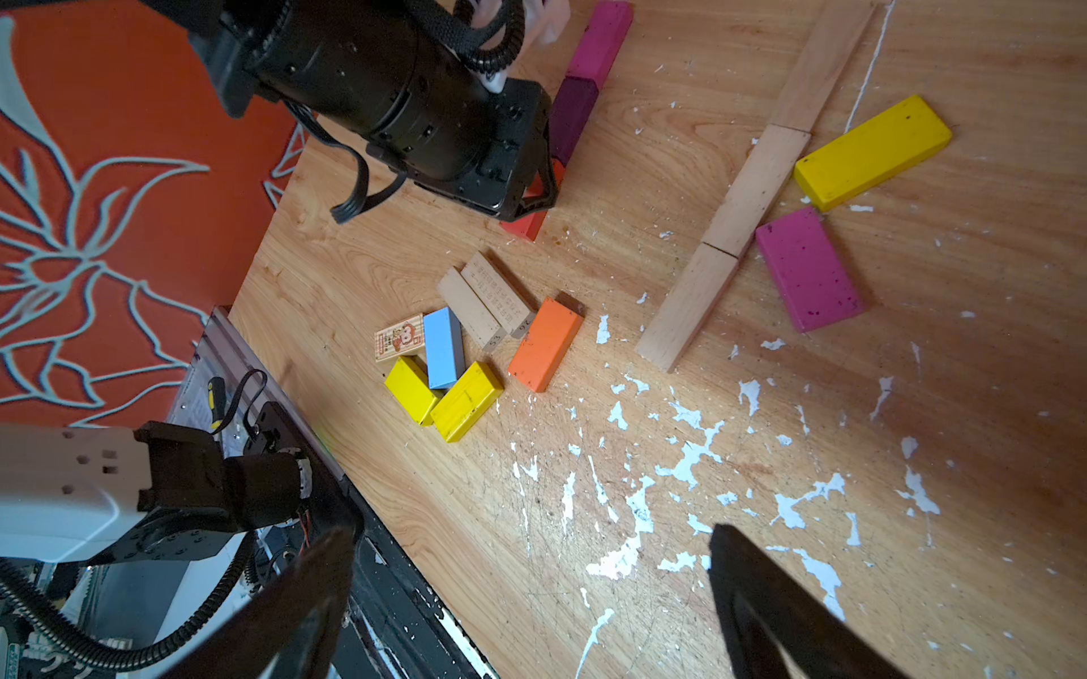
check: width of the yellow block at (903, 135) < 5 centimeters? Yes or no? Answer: Yes
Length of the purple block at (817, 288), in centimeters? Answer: 6
